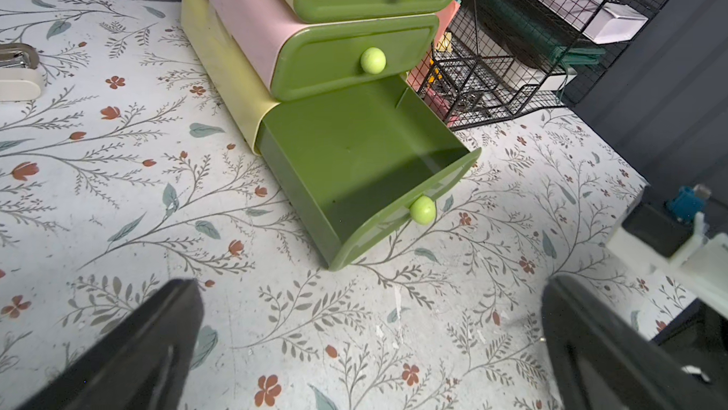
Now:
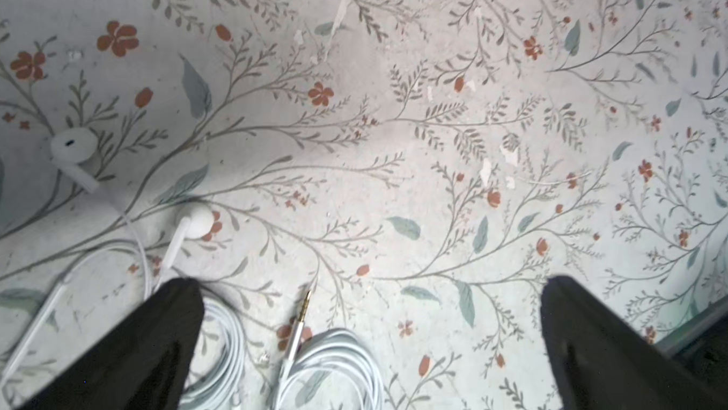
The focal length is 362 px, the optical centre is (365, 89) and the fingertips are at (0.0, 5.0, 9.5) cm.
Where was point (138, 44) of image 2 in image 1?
[280, 389]
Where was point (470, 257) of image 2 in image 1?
out of view
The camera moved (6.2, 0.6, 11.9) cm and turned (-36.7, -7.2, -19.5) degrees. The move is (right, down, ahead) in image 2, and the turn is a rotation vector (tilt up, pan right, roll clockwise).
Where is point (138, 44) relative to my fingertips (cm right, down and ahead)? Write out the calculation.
In image 1: (280, 389)
Lens distortion: small
Without the rotation = (280, 389) rotated by (36.7, 7.2, 19.5) degrees = (302, 82)
Shift in x = 302 - 138 = 164 px
Pixels from centre = 302 - 365 = -63 px
Depth = (focal length * move right - pixels from centre * move ahead) / shift = (362 * 6.2 - (-63) * 11.9) / 164 = (2244.4 - (-749.7)) / 164 = 2994.1 / 164 = 18.3 cm
Right of the camera: about -11.6 cm
Down from the camera: about -2.1 cm
From the fingertips = (right, down, depth) - fingertips = (-11.6, -2.1, 18.3) - (0.0, 5.0, 9.5) = (-11.6, -7.1, 8.8) cm
Between the fingers? no
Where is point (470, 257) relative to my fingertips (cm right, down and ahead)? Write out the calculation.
In image 1: out of view, so can't triangulate
Depth: about 24.1 cm
Right of the camera: about 7.0 cm
Down from the camera: about 10.5 cm
From the fingertips = (right, down, depth) - fingertips = (7.0, 10.5, 24.1) - (0.0, 5.0, 9.5) = (7.0, 5.5, 14.6) cm
Between the fingers? no
